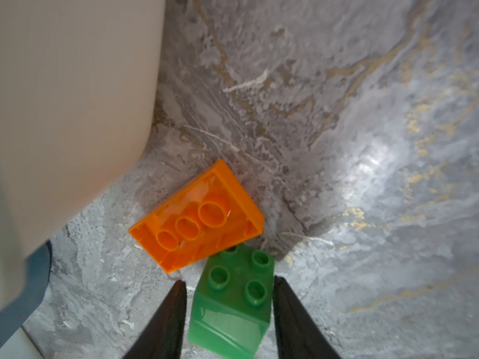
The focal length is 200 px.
Any idea how wide the orange brick at pixel [211, 216] is? Answer in inches. Answer in JSON.
Answer:
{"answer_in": 1.2}
What is the direct line distance between the green square brick at pixel [233, 293] and the orange brick at pixel [211, 216]? Answer in inches. Answer in JSON.
Answer:
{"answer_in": 1.3}
